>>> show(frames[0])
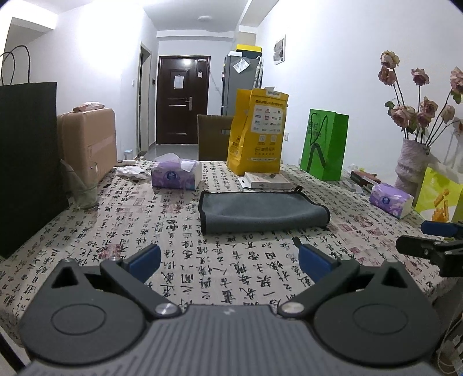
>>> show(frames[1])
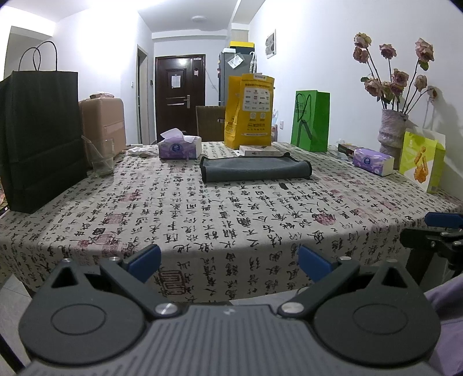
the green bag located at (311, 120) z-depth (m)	0.83
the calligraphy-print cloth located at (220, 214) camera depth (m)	0.37
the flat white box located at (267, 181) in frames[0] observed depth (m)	0.66
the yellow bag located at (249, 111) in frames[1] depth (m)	0.78
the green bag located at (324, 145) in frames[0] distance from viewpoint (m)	0.75
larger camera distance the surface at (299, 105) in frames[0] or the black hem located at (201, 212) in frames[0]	surface at (299, 105) in frames[0]
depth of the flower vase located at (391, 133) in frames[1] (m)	0.65
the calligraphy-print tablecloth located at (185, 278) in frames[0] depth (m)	0.30
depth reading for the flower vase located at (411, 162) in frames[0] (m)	0.57
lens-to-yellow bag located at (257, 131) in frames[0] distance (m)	0.68
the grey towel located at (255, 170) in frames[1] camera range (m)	0.52
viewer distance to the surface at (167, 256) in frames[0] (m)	0.34
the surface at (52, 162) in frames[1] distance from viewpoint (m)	0.39
